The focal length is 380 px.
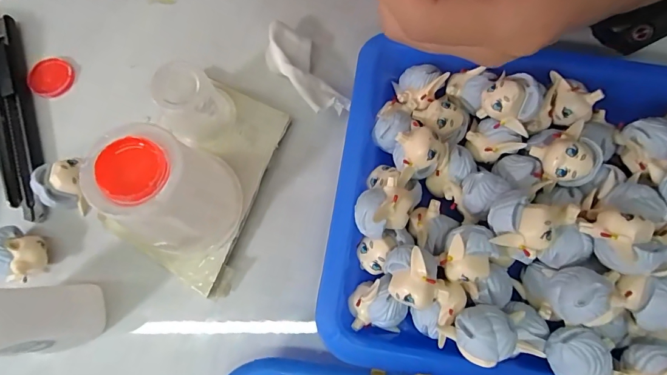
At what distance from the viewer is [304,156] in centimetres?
22.2

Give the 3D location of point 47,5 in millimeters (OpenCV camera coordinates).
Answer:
(-189, -121, 253)

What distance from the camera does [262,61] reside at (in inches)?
9.38

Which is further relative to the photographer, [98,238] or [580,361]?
[98,238]

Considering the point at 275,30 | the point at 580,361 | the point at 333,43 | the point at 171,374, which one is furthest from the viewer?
the point at 333,43

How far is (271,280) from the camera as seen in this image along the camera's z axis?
205 mm

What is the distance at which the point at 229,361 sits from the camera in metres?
0.194

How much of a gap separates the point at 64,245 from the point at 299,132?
14.3cm

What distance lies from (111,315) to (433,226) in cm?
17.2

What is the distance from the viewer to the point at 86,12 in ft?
0.822

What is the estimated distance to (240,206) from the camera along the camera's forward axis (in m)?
0.205

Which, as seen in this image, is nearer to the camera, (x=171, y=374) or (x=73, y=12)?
(x=171, y=374)

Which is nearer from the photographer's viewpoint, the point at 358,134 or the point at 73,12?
the point at 358,134

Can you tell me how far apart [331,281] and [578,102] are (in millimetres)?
156

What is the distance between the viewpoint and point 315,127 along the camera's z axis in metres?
0.225

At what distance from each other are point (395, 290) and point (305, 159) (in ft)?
0.305

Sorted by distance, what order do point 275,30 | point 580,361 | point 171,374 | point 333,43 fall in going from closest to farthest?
point 580,361 → point 171,374 → point 275,30 → point 333,43

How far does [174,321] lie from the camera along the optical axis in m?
0.198

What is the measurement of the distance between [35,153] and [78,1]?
0.109 meters

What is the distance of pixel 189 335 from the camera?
19.6cm

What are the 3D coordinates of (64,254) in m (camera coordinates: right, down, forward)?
(-0.146, 0.036, 0.207)

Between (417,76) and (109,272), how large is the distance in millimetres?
197

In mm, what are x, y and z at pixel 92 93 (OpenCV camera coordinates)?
(-149, -58, 235)
